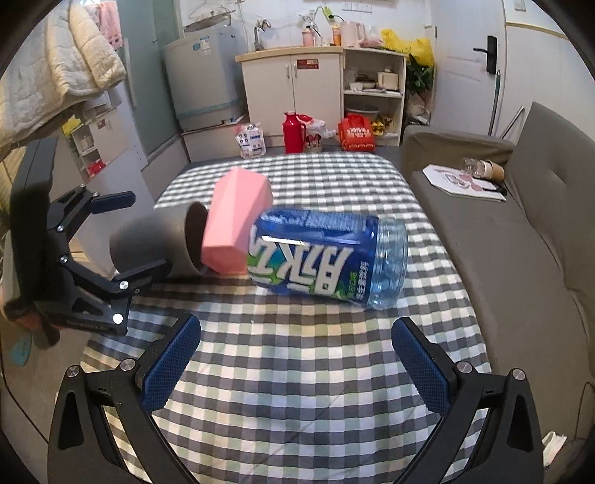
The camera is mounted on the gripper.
Operator: How is the blue-labelled plastic bottle positioned relative to the camera? Give its x, y, z in millimetres, where the axes are x right, y up, z forward.
Robot: (28, -4, 143)
Operator: Estimate the camera-relative 3D coordinates of the red flask. Units: millimetres. Axes: x right, y up, z forward.
Robot: (-21, 732, 1270)
